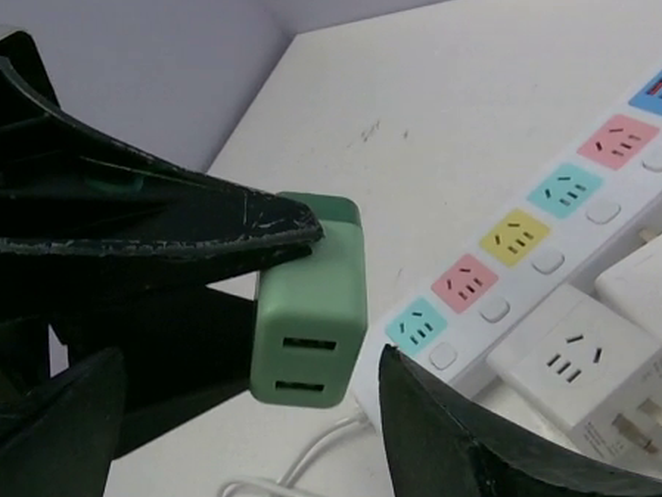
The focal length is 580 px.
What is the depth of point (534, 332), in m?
0.294
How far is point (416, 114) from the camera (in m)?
0.544
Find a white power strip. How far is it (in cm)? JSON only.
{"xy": [652, 155], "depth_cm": 33.4}
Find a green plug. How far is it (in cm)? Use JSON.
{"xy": [311, 298], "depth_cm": 13.6}
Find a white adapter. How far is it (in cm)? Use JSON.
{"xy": [597, 375], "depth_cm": 26.4}
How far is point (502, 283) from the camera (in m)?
0.355
